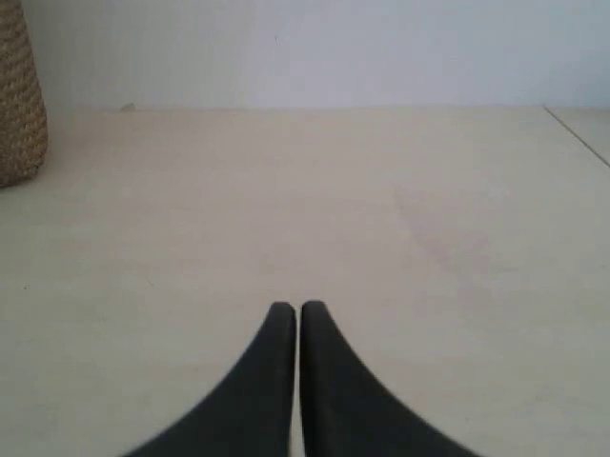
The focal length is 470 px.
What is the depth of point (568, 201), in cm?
49.2
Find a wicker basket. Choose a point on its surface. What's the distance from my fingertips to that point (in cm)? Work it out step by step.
Where the fingertips would meet: pixel (301, 333), depth ≈ 12.0 cm
Wicker basket: pixel (22, 107), depth ≈ 48.5 cm
Forward = object depth - fingertip depth = 48.5 - 12.0 = 36.5 cm
Right of the fingertips ≈ -28.7 cm
Down from the fingertips ≈ -13.6 cm
Distance = √(forward² + right² + down²) = √(36.5² + (-28.7)² + (-13.6)²) = 48.4 cm
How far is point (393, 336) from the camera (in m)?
0.343
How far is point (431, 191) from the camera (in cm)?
50.4
